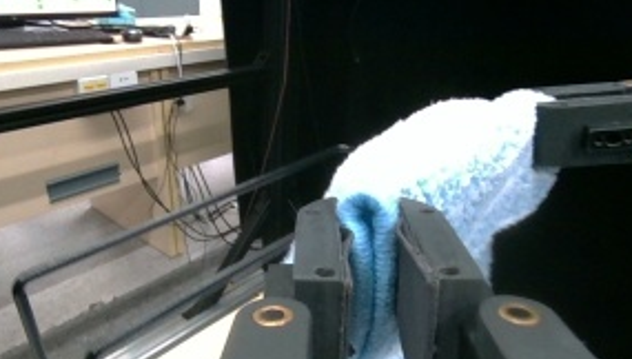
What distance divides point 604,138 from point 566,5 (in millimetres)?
984

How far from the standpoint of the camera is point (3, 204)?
1.24 meters

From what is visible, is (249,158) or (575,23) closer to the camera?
(575,23)

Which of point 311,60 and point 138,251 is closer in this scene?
point 311,60

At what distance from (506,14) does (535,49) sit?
10.2cm

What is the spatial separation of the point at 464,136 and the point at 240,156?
1310 millimetres

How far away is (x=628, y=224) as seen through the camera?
3.350 ft

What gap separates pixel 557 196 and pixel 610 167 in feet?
0.43

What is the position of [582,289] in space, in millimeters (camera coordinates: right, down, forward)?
(643, 266, 1142)

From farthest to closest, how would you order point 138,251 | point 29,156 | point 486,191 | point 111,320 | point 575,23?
point 138,251 → point 111,320 → point 29,156 → point 575,23 → point 486,191

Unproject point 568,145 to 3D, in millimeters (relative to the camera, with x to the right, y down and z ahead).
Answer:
(92, -12, 177)

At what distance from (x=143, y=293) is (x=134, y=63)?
2.330ft

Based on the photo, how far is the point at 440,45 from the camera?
122.4 cm

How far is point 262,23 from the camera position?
132.0 cm

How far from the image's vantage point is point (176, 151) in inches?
62.70

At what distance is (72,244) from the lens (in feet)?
5.77

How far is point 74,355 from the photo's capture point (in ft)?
4.17

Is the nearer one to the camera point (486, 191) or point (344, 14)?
point (486, 191)

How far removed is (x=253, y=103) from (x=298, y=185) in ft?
0.97

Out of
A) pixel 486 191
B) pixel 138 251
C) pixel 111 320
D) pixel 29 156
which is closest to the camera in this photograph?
pixel 486 191

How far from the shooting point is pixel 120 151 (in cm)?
145.6

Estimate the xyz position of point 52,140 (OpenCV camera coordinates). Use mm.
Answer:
(-706, -103, 1292)

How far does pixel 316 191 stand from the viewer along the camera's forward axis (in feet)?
5.13
